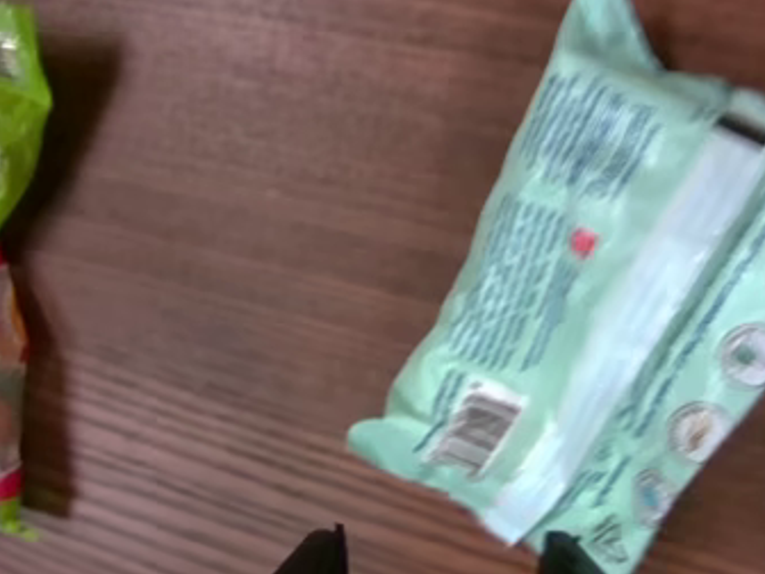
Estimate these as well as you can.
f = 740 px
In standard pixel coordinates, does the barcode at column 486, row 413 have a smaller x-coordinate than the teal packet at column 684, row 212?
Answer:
Yes
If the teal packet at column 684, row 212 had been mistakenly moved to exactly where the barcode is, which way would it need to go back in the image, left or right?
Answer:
Right
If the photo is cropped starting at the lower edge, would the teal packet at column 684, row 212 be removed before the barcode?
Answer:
No
